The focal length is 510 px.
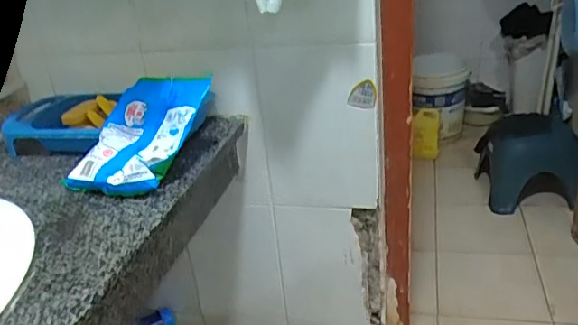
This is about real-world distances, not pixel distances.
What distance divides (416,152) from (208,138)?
5.194 feet

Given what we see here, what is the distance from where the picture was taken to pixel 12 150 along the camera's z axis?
82.1 cm

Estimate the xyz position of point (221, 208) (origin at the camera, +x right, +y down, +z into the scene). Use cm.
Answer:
(-13.5, 9.3, 102.4)

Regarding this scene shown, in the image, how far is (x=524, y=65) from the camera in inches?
88.62

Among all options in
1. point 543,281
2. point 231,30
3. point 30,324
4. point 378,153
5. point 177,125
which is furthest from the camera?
point 543,281

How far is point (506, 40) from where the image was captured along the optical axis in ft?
7.184

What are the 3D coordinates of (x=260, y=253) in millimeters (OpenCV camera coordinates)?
(-58, 185, 1042)

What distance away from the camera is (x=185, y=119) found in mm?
703

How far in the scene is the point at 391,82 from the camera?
3.078ft

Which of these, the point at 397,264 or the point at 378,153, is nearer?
the point at 378,153

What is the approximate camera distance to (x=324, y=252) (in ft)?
3.267

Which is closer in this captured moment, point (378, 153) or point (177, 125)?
point (177, 125)

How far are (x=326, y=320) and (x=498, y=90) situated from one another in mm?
1654

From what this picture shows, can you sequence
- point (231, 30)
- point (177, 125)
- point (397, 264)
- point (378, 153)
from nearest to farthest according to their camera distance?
point (177, 125)
point (231, 30)
point (378, 153)
point (397, 264)

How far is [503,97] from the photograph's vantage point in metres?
2.329

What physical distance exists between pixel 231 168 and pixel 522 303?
1.198m

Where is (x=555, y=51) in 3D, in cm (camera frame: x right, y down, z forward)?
(101.4, -42.0, 194.2)

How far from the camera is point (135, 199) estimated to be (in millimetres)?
661

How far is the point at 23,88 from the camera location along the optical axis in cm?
97.4

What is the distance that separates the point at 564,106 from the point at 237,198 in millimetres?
1654

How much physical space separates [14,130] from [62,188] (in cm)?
17.8

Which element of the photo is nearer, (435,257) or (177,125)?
(177,125)

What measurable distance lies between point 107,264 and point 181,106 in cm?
26.1
